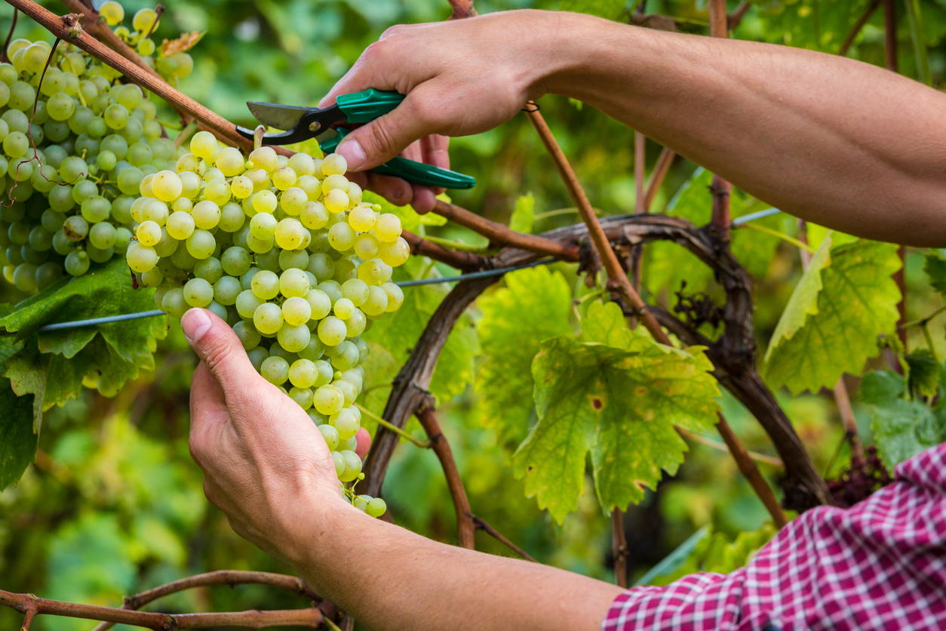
1. Would the bunch of grapes at pixel 276,271 make it through a 70 millimeters-wide passage? Write 1 for yes and 0 for no.
0
2. Would the grape leaf at pixel 610,413 make it through a 260 millimeters-wide passage? Write 1 for yes and 0 for no.
1
3. Would the pruning shears make it through a 20 millimeters-wide passage? Write 1 for yes and 0 for no.
0
4. How far is the pruning shears at pixel 341,125 from the grape leaf at pixel 610,413?
365 millimeters
